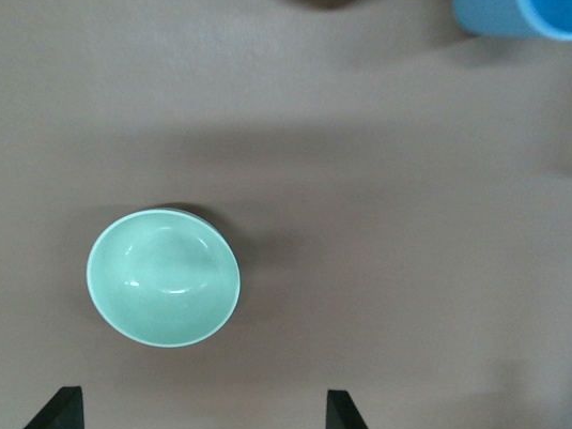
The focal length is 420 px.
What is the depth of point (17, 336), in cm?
44.9
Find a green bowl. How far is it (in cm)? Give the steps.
Position in the image: (163, 275)
Opposite edges: (87, 278), (240, 278)
Size in the image = 240 - 87 = 153 px
Physical size ≈ 13.6 cm
Distance = focal length · physical size / size in the image = 420 · 13.6 / 153 = 37.3 cm
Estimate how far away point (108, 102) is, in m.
0.36
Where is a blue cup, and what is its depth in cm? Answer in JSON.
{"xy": [509, 13], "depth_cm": 26.0}
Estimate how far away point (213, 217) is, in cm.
40.0
